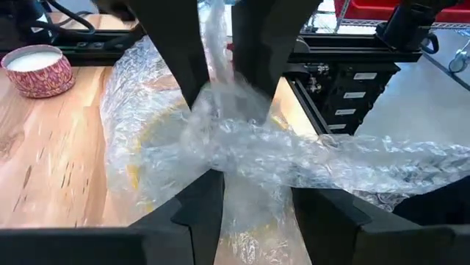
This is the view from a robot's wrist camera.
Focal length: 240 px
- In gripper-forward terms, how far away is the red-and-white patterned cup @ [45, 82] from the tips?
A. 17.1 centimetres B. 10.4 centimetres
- A
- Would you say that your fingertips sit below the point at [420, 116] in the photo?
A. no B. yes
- B
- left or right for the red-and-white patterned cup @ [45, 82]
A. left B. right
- A
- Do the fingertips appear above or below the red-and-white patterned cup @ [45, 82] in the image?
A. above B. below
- B
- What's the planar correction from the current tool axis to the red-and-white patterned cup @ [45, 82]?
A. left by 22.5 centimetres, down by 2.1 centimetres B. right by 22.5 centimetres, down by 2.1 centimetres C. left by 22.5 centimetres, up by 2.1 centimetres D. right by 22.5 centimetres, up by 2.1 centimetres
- C
